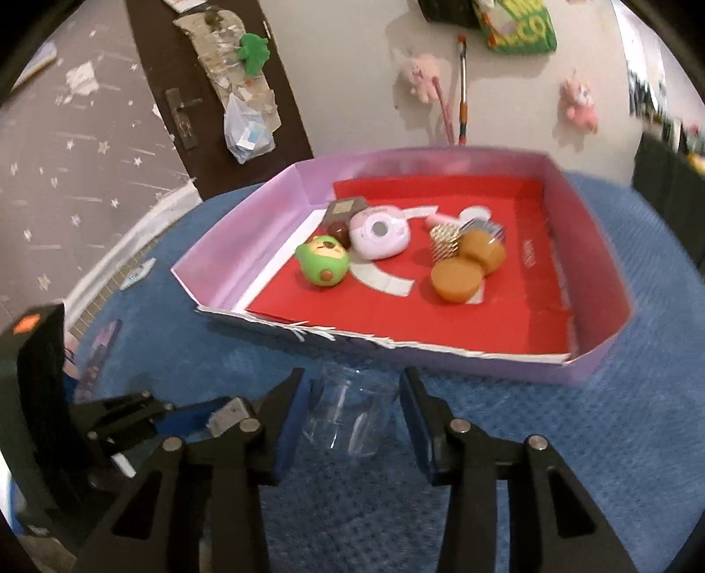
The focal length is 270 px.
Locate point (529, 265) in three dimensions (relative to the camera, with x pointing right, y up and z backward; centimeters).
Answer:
(14.3, 3.3, -18.4)

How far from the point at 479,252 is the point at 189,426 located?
0.756 ft

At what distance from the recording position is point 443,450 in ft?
0.223

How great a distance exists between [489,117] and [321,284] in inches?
48.98

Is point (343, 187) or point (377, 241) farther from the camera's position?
point (343, 187)

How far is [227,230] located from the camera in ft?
0.811

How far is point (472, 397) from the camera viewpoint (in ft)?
0.445

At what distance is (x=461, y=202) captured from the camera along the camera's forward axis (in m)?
0.264

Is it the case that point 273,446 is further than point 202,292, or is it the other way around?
point 202,292

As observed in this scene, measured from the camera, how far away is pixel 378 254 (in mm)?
226

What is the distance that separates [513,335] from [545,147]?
1310mm

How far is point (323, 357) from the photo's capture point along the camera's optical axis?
0.182m

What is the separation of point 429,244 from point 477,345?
0.379ft

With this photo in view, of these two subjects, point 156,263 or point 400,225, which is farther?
point 156,263

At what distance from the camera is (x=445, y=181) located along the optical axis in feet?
0.866

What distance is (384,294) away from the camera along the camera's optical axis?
0.207m

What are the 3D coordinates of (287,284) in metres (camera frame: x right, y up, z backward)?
(-0.060, 0.021, -0.246)
